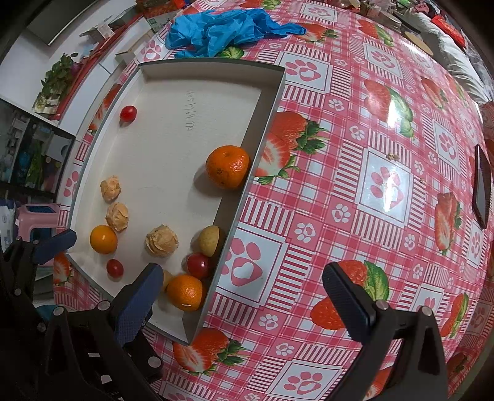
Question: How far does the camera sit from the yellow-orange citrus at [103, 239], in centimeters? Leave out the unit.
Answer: 16.8

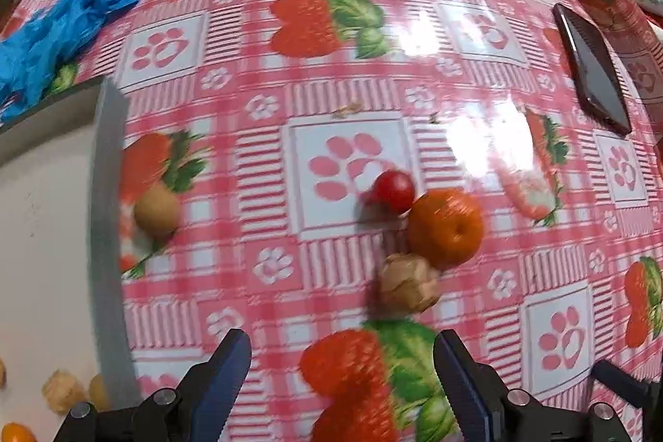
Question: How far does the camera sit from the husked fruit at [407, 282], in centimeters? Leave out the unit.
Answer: 14.3

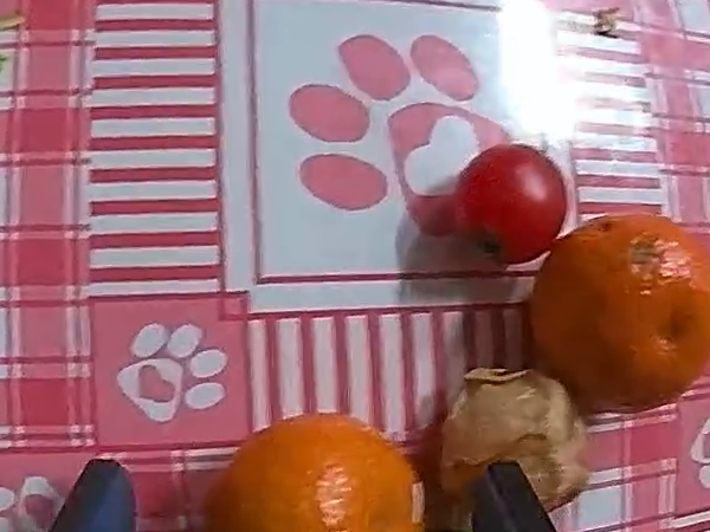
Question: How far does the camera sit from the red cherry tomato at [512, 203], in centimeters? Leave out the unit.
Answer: 13.2

